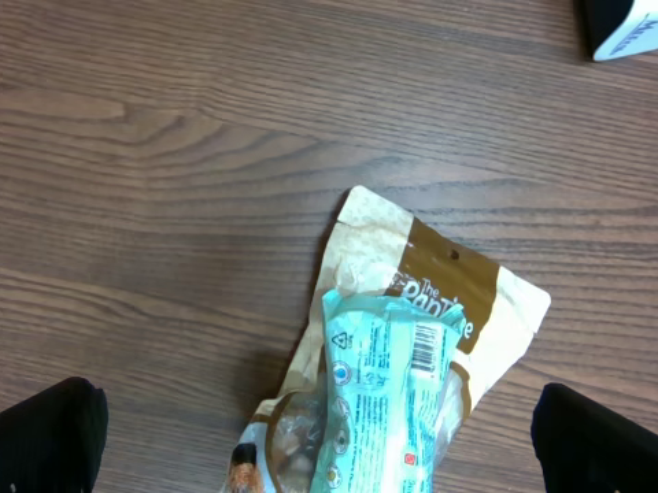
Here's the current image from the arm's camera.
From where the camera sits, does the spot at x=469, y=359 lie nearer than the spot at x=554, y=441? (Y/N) N.
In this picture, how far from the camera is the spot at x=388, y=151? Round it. 30 centimeters.
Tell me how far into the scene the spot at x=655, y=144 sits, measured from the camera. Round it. 31 centimeters.
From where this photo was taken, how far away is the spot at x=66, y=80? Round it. 29 centimeters.
